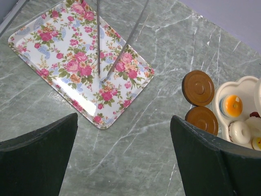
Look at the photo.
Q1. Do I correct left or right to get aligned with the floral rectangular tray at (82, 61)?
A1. left

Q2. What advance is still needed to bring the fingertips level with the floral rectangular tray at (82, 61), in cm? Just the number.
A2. 23.8

